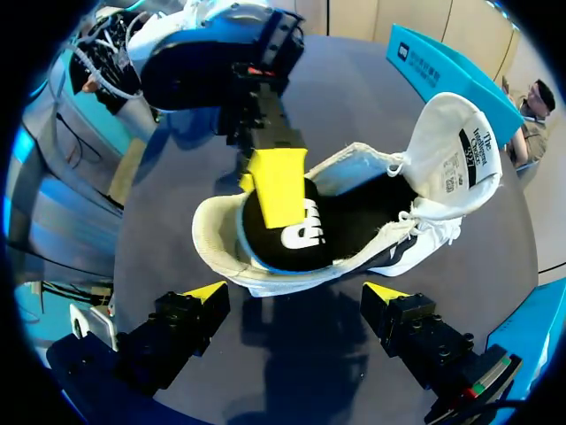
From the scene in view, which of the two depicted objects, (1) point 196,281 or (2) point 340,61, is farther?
(2) point 340,61

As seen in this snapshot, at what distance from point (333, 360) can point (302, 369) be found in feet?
0.121

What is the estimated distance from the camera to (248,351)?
166 mm

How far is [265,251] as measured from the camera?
9.6 cm

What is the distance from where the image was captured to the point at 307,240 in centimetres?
9.9

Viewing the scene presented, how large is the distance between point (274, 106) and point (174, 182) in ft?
0.807

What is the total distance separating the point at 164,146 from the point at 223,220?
1.042 ft

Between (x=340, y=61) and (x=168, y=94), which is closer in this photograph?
(x=168, y=94)

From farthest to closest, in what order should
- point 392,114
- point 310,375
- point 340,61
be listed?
1. point 340,61
2. point 392,114
3. point 310,375

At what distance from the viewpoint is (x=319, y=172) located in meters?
0.127

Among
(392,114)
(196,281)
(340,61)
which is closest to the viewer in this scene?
(196,281)

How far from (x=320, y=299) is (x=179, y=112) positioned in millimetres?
472

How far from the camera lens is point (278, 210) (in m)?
0.090

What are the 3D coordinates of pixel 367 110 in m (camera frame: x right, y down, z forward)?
(0.130, -0.195, 0.279)

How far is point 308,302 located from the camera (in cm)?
18.4

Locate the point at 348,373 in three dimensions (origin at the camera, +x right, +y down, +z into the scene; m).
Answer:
(0.060, 0.176, 0.150)

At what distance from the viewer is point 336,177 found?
0.134m

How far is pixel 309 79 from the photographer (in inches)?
12.77

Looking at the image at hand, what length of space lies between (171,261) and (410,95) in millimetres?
565

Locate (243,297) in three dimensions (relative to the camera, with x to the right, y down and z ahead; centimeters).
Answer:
(-5.8, 8.9, 18.9)

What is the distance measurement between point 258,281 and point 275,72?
0.130 m

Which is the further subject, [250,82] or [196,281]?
[196,281]

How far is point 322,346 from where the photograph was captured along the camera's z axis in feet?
0.544
